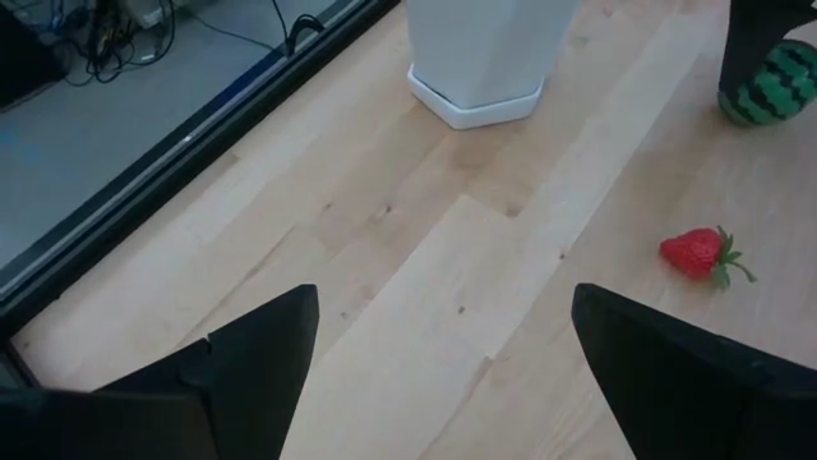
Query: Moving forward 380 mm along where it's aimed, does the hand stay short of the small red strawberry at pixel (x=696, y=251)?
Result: No
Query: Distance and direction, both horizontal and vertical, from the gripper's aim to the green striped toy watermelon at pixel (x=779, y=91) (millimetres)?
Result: Right by 265 mm, then up by 51 mm
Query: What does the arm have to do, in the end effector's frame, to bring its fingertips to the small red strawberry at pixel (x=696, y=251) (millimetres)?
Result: Right by 181 mm, then down by 49 mm, then forward by 159 mm
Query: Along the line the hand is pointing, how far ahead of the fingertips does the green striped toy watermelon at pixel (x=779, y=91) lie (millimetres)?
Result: 229 mm
